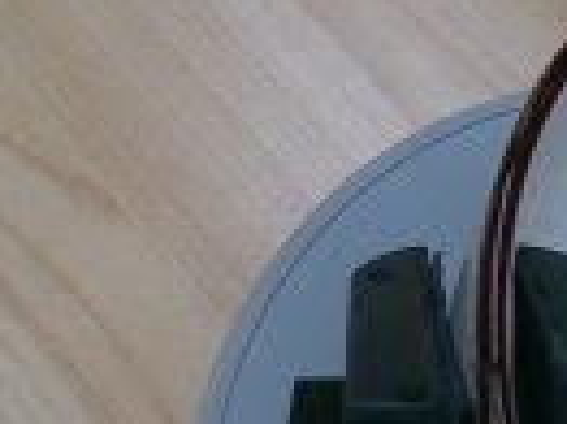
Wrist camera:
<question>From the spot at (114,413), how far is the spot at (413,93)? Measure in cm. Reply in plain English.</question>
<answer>The vector from the spot at (114,413) to the spot at (413,93) has a length of 8.1 centimetres.</answer>
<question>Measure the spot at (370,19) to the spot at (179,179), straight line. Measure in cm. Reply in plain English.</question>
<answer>A straight line from the spot at (370,19) to the spot at (179,179) would be 5.2 centimetres long.</answer>
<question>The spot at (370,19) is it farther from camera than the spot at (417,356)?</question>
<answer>yes</answer>
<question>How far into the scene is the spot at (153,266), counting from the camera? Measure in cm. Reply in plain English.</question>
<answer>The distance between the lens and the spot at (153,266) is 16.7 centimetres.</answer>
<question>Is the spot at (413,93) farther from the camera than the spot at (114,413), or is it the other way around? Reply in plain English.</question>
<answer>Seen from the camera, of the spot at (413,93) and the spot at (114,413) the further one is the spot at (413,93).</answer>
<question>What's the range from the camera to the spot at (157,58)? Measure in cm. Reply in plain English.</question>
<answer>The camera sees the spot at (157,58) at a depth of 18.9 centimetres.</answer>
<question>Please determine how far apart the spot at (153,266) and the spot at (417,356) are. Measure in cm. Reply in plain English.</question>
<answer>distance from the spot at (153,266) to the spot at (417,356) is roughly 9.3 centimetres</answer>
